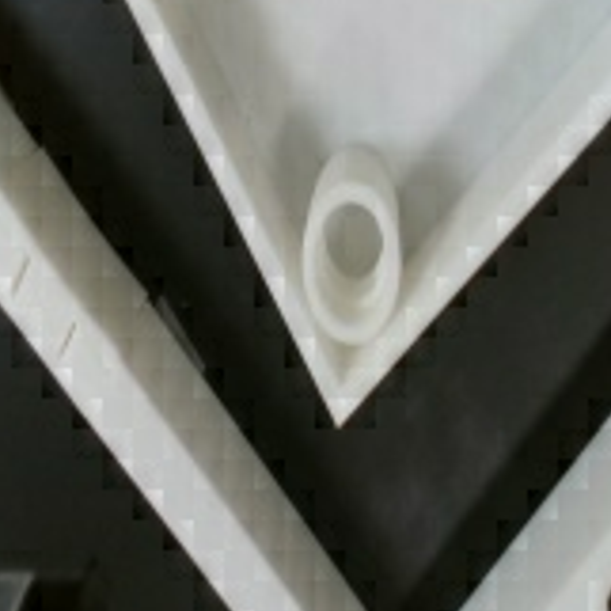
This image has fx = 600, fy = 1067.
Query: What is the range offset of point (180, 574) behind point (195, 449)?
Result: Point (180, 574) is farther by 4.5 cm.
Query: Give the depth of point (578, 309) relative to the camera.
Result: About 22.2 cm from the camera.
Query: If I'm looking through this camera, how far away is point (244, 20)?
Result: Roughly 20.8 cm.
Query: Point (161, 199) — depth?
Result: It's roughly 22.9 cm from the lens.
Query: Camera-to-point (58, 275) range?
Result: That's 21.2 cm.
Query: How far away from the viewer does point (218, 586) sit?
Result: That's 23.3 cm.
